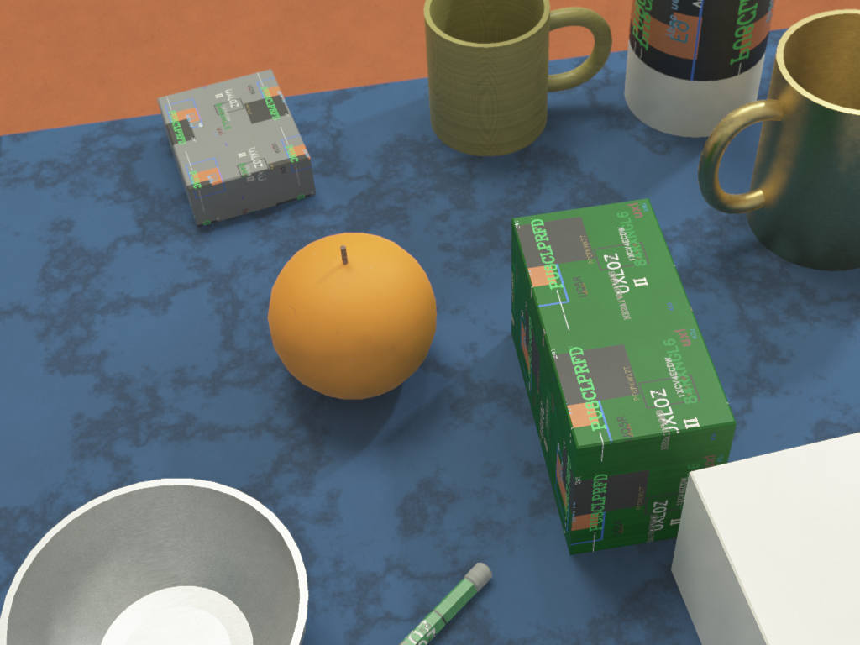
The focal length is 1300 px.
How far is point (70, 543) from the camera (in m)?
0.537
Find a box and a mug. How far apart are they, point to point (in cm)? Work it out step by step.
Box: pixel (236, 147), depth ~ 70.4 cm
Mug: pixel (501, 76), depth ~ 68.9 cm
Offset in the image plane ~ 14.7 cm
Depth offset = 70.4 - 68.9 = 1.5 cm
Total distance = sqrt(offset in the image plane**2 + depth offset**2) = sqrt(14.7**2 + 1.5**2) = 14.8 cm
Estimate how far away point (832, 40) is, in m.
0.646
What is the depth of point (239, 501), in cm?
53.7
